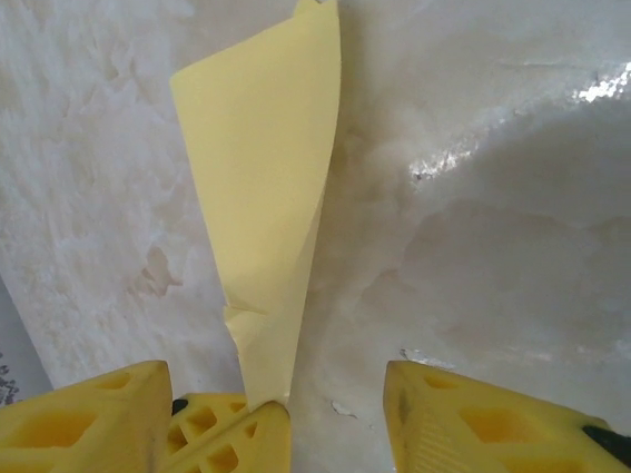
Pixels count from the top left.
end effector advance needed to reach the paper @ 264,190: 77 millimeters
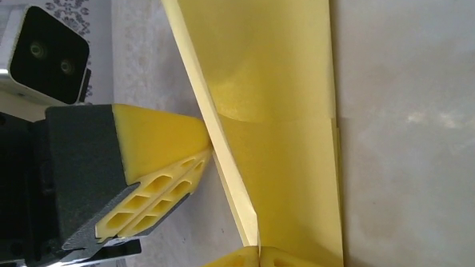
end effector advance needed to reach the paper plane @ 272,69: 30 millimeters
